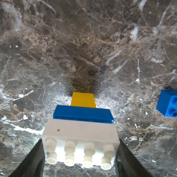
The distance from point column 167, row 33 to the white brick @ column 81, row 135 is fifteen centimetres.
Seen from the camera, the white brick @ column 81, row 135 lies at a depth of eight centimetres.
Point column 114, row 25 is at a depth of thirteen centimetres.
